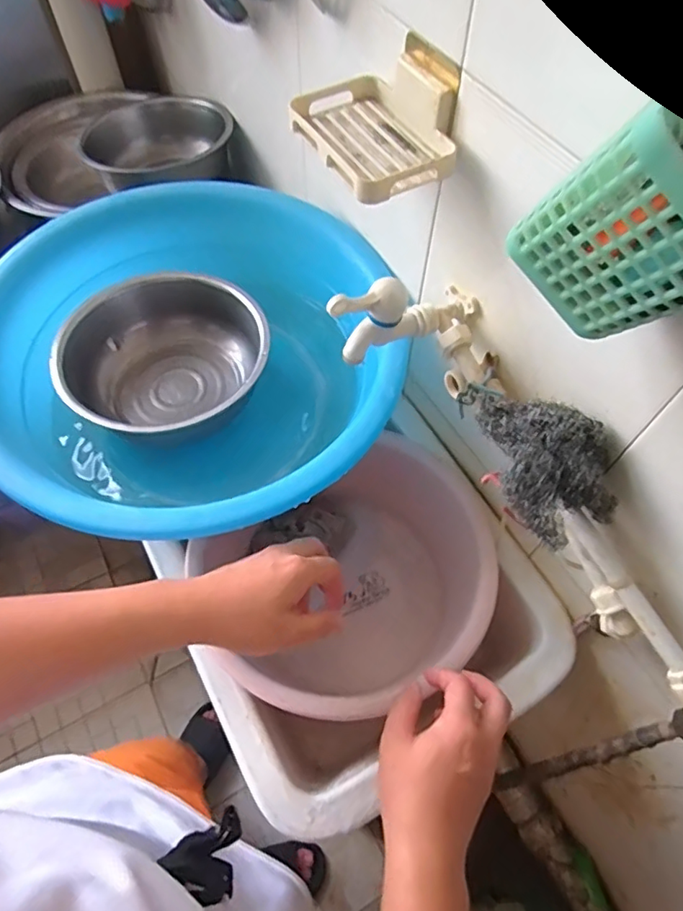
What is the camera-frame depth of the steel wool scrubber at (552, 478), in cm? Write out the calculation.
Edges: (502, 397), (557, 549)
True size across the view ≈ 12.1 cm
Size in pixels = √((557 - 502)² + (549 - 397)²) = 162 px
Focal length ≈ 550 px
Distance from the camera = focal length · true size / size in pixels = 550 · 12.1 / 162 = 41.1 cm
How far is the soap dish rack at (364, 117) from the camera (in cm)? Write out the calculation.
Edges: (317, 154), (461, 71)
True size across the view ≈ 12.5 cm
Size in pixels = √((461 - 317)² + (154 - 71)²) = 166 px
Distance from the camera = focal length · true size / size in pixels = 550 · 12.5 / 166 = 41.4 cm
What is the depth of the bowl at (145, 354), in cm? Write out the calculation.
Edges: (50, 354), (268, 354)
True size across the view ≈ 24.0 cm
Size in pixels = 268 - 50 = 218 px
Distance from the camera = focal length · true size / size in pixels = 550 · 24.0 / 218 = 60.6 cm
